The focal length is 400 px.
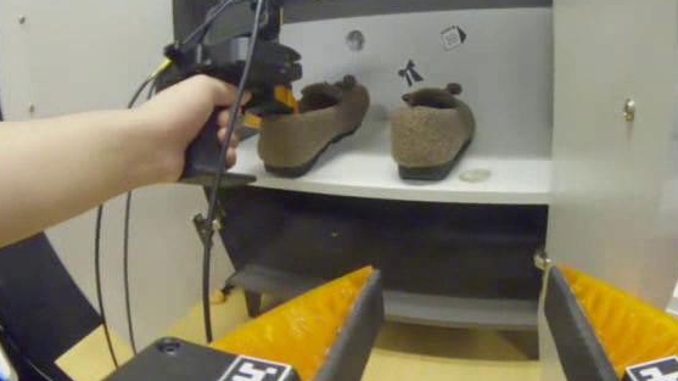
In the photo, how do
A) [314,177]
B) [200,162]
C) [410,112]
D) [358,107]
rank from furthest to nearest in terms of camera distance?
[358,107] > [314,177] > [410,112] > [200,162]

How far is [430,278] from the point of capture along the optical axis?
52.6 centimetres

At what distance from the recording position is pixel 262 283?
0.577 metres

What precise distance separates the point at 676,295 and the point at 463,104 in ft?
1.436

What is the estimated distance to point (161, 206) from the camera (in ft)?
1.581

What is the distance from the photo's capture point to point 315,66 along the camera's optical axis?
69.9 centimetres

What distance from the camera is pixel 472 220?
64.8 cm

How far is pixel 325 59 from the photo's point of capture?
2.238 ft

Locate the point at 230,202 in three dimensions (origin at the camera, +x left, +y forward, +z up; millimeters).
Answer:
(176, 617, -27)

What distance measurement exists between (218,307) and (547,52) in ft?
2.561

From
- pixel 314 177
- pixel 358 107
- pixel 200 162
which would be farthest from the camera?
pixel 358 107

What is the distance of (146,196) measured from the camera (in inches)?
18.04

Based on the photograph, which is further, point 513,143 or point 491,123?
point 491,123

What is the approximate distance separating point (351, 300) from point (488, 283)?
41.3cm

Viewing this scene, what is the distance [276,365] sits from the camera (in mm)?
84

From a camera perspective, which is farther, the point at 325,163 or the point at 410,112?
the point at 325,163

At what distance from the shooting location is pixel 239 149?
607mm

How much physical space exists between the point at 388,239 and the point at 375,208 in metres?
0.116

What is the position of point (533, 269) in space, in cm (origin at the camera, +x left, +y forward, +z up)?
(-25.7, 48.3, -13.4)

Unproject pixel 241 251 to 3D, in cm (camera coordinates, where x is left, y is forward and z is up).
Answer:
(16.8, 64.1, -11.8)

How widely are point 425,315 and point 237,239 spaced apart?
0.329m

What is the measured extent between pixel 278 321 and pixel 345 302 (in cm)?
2.6

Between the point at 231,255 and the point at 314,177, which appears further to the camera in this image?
the point at 231,255
